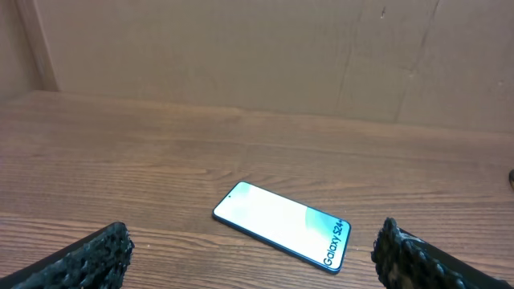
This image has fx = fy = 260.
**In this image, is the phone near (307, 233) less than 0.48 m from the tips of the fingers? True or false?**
True.

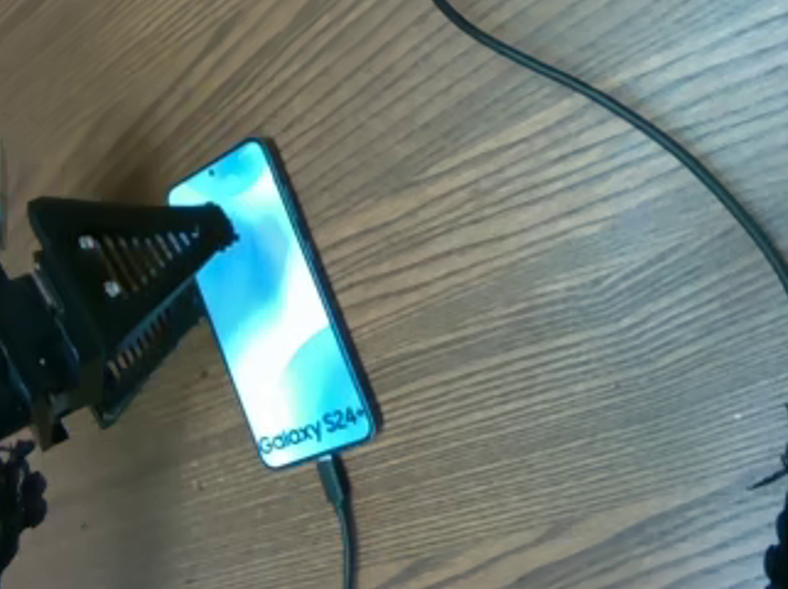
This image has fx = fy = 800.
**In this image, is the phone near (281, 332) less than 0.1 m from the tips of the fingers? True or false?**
False.

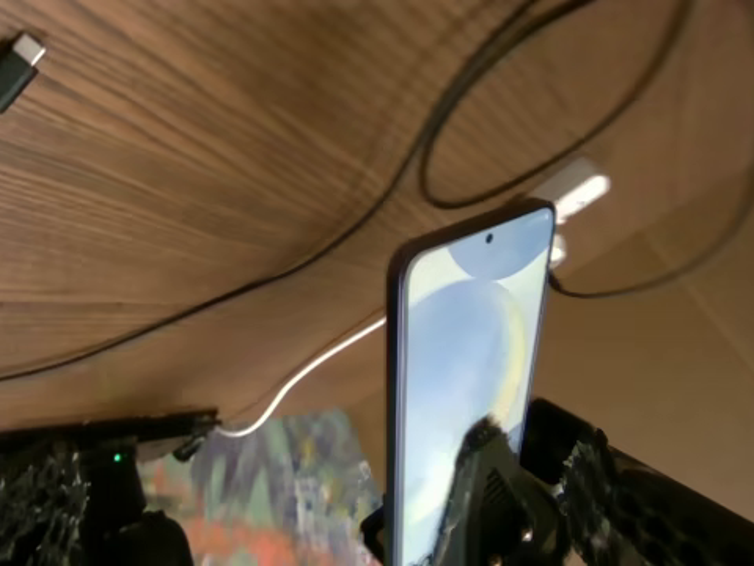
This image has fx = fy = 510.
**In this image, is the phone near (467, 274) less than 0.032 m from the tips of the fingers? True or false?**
False.

